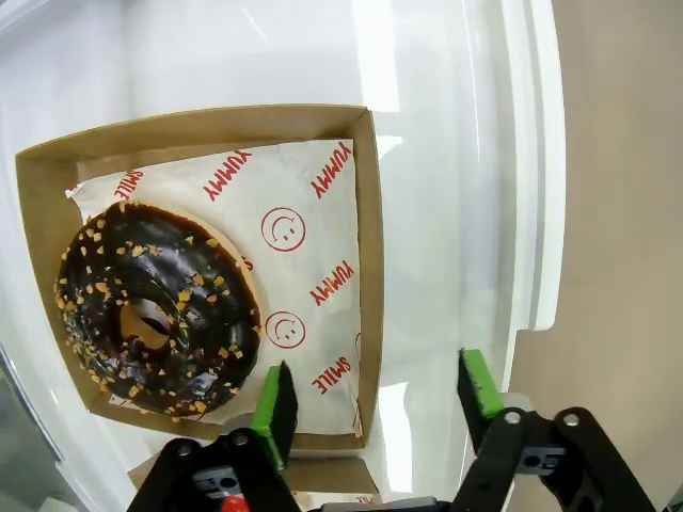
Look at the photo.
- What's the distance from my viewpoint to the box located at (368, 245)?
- The box located at (368, 245) sits about 14cm away.
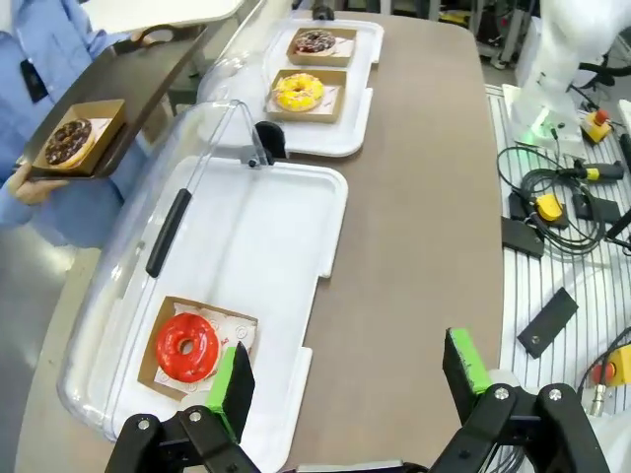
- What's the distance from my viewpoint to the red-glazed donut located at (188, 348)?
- The red-glazed donut located at (188, 348) sits about 44cm away.
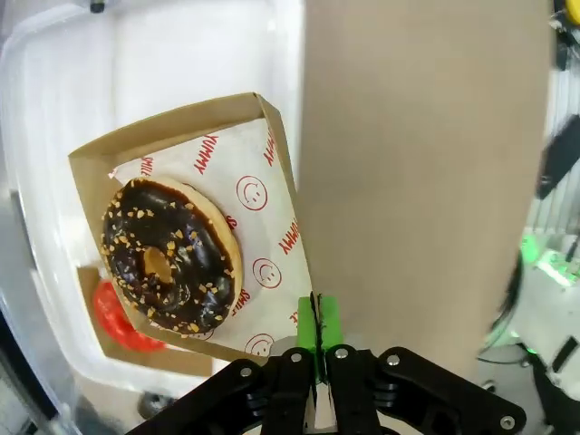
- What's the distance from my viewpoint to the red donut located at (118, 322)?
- The red donut located at (118, 322) sits about 30cm away.
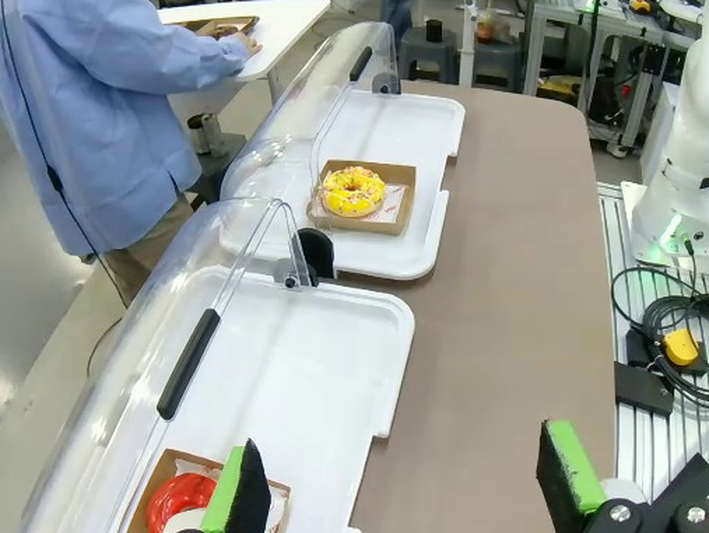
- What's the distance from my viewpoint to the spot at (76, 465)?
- The spot at (76, 465) sits about 32cm away.
